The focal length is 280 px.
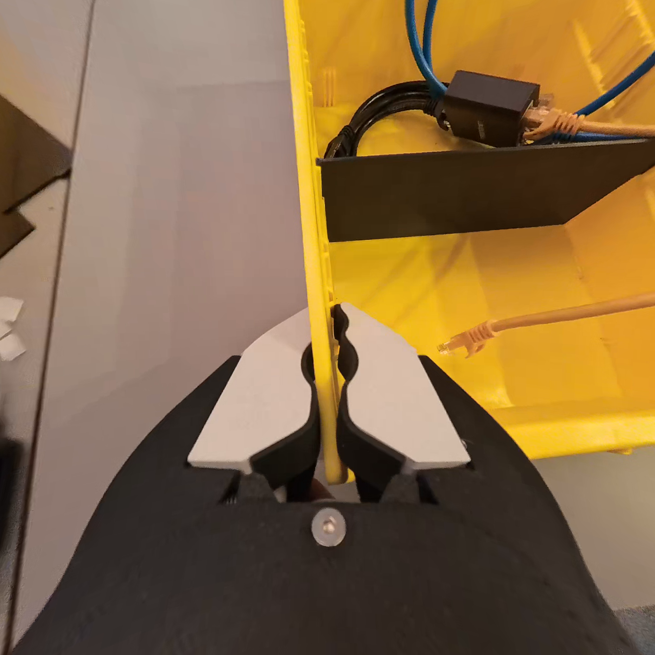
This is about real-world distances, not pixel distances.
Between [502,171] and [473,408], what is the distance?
0.483 feet

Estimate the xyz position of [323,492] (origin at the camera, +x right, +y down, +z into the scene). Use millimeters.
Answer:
(-2, 100, 171)

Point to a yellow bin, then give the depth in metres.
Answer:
(303, 139), 0.115 metres

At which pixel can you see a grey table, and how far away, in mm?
[175, 212], 224 mm

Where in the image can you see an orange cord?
(585, 126)

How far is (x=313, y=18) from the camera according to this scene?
0.190 meters

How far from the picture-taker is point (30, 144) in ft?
0.798

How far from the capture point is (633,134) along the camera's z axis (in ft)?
0.497

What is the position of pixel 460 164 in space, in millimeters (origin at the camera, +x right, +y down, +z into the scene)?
(70, -86, 149)

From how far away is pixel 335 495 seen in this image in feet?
0.564

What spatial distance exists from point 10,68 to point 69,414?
0.326m

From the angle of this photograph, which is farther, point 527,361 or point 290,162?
point 290,162

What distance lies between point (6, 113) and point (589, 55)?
0.458m

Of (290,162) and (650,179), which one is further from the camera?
(290,162)

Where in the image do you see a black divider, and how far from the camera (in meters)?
(468, 190), 0.168 meters

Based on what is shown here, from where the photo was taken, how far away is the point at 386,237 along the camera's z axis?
209 millimetres

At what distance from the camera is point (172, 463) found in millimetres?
63

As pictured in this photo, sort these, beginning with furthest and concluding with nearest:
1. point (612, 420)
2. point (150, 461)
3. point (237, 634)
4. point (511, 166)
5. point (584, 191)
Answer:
point (584, 191), point (511, 166), point (612, 420), point (150, 461), point (237, 634)

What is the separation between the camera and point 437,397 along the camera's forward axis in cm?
7.8

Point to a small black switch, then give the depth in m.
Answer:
[487,106], 0.180 m

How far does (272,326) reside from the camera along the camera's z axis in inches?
7.87

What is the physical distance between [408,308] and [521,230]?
109 millimetres
